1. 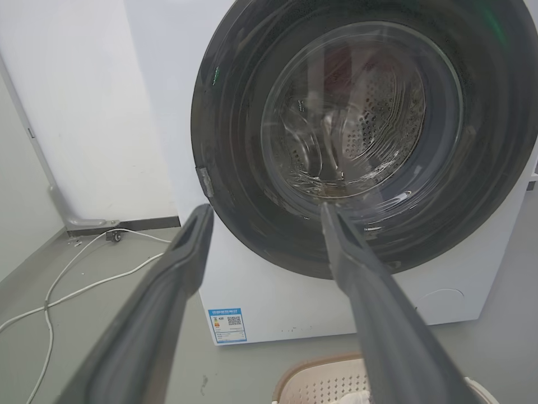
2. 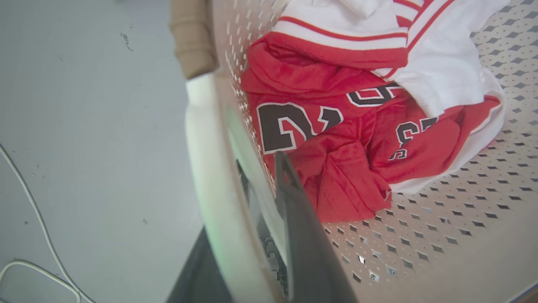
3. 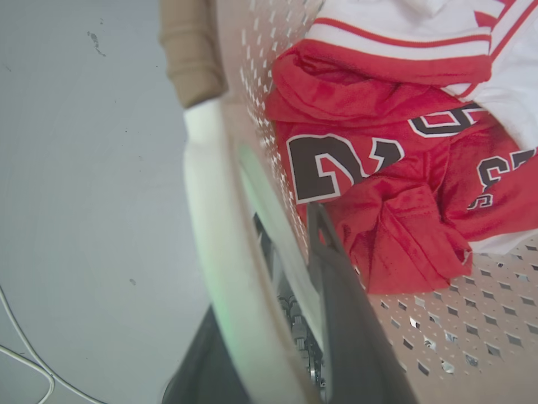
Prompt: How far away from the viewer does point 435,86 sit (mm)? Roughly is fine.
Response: 176

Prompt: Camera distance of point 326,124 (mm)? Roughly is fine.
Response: 194

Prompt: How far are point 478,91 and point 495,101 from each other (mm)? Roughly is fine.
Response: 15

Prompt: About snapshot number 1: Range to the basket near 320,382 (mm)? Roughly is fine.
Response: 481

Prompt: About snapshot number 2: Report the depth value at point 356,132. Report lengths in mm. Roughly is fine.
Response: 230

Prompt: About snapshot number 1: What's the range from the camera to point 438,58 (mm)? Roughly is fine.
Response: 361

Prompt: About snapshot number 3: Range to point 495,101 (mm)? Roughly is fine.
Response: 179

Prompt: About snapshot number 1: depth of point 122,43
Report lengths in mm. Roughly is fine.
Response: 869

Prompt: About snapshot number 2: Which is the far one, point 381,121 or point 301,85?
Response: point 381,121

